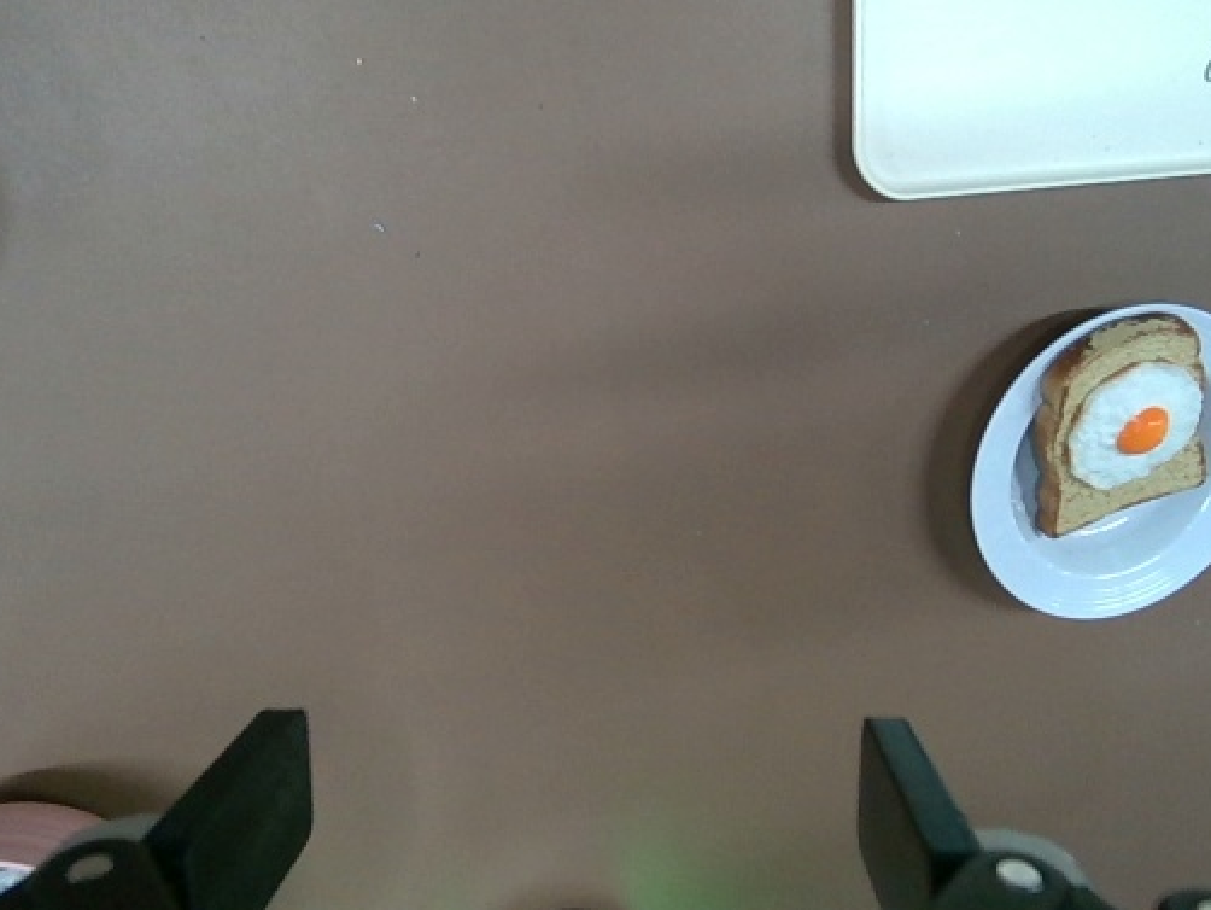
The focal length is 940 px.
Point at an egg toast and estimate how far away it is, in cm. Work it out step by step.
Position in the image: (1098, 430)
Opposite edges: (1033, 428), (1194, 422)
Span in the image = √((1194 - 1033)² + (428 - 422)²) = 161 px
Real span ≈ 10.4 cm
Distance = focal length · real span / span in the image = 940 · 10.4 / 161 = 60.7 cm
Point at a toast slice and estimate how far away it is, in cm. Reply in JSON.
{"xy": [1069, 503], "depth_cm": 61.1}
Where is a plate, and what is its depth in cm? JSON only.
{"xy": [1130, 561], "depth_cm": 64.7}
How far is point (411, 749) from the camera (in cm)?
61.3
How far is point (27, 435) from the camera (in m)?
0.510
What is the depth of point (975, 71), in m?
0.542
